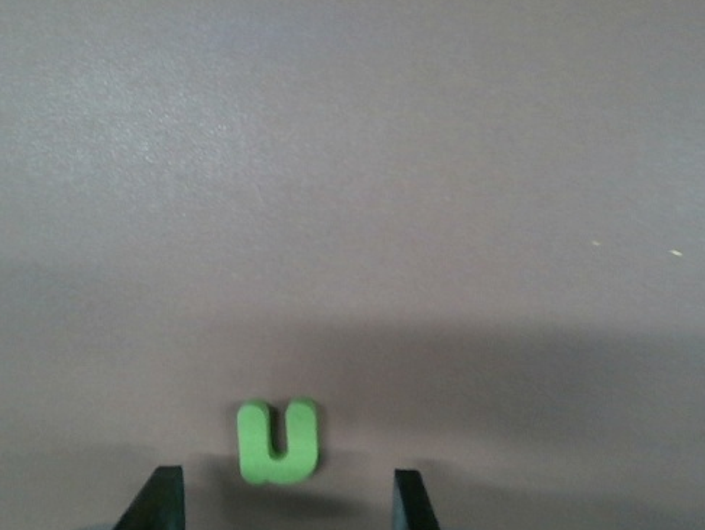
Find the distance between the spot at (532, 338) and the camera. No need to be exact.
Looks like 0.17 meters.
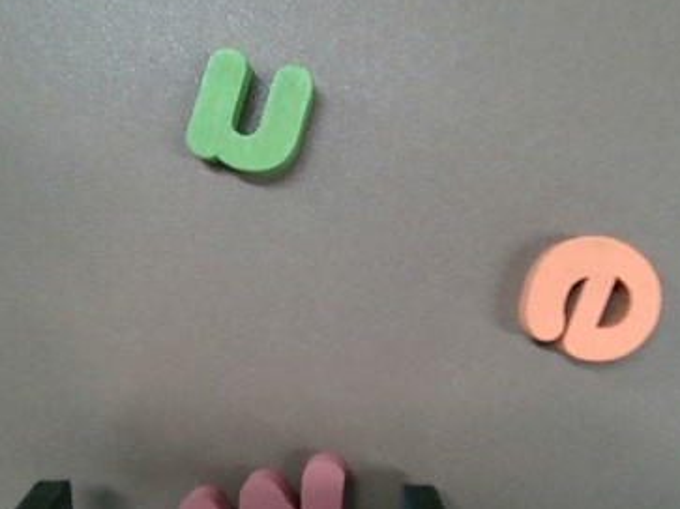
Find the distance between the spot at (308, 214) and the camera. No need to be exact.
Looks like 0.16 meters.
